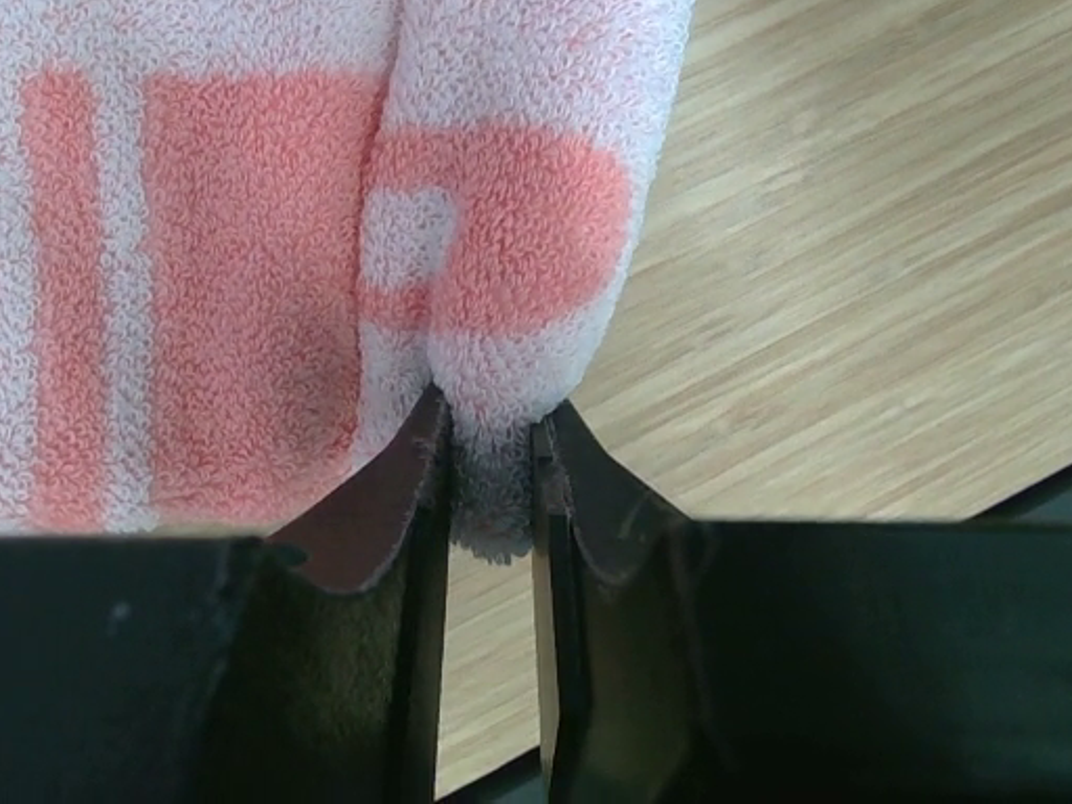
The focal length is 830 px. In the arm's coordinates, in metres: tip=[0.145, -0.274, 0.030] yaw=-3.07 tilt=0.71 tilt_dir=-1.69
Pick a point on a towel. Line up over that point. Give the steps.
Towel: at (256, 107)
Going straight down, the gripper lands at: (498, 406)
Offset right in the image ≈ -0.040 m
Offset up in the image ≈ 0.053 m
Image right, in the arm's axes = (cos(yaw), sin(yaw)) = (cos(-3.07), sin(-3.07)) = (-0.997, -0.072)
Image up, in the arm's axes = (-sin(yaw), cos(yaw)) = (0.072, -0.997)
Move = offset right × image right + offset up × image up = -0.040 × (-0.997, -0.072) + 0.053 × (0.072, -0.997) = (0.044, -0.050) m
Goal = tip + move = (0.145, -0.274) + (0.044, -0.050) = (0.189, -0.324) m
Length of the move = √(0.044² + (-0.050)²) = 0.067 m
Lined up before moving (within 0.02 m)? 0.067 ≥ 0.02, so no
